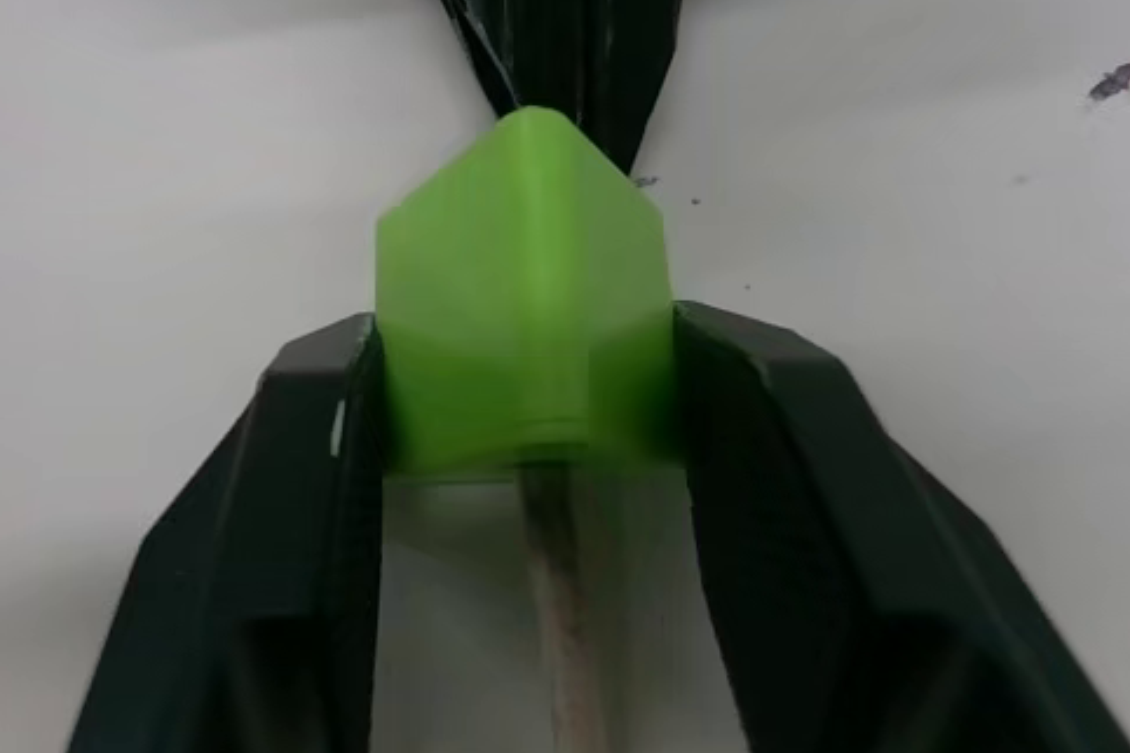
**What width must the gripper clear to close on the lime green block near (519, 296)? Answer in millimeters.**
29

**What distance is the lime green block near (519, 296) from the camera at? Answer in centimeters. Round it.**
8

